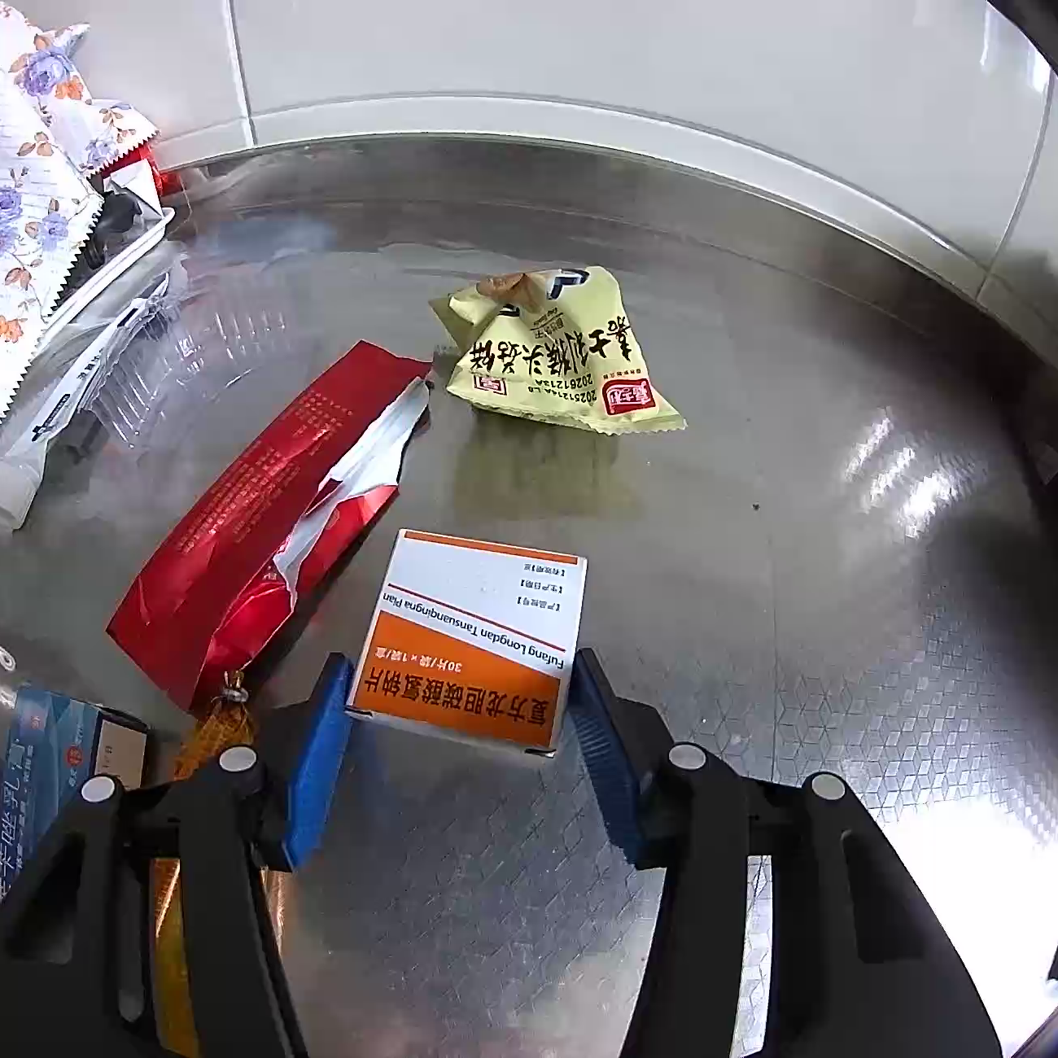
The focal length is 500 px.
width across the box at (x=469, y=652) = 47 mm.
Euclidean distance the red packet at (x=265, y=531) to the box at (x=469, y=652) = 68 mm.
